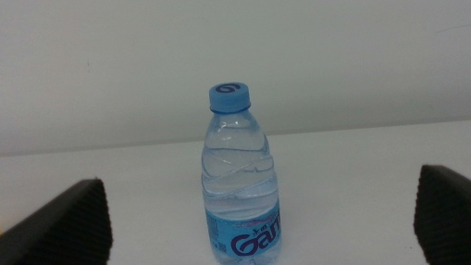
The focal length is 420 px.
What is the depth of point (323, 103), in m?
0.639
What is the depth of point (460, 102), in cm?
64.3
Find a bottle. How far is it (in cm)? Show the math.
Pixel: (241, 193)
Edge pixels: (201, 178), (275, 172)
Span in the image = sqrt((275 - 201)^2 + (178 - 172)^2) = 74 px
Physical span ≈ 5.9 cm
Depth = focal length * physical span / span in the image = 420 * 5.9 / 74 = 33.5 cm
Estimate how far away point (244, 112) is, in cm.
32.1
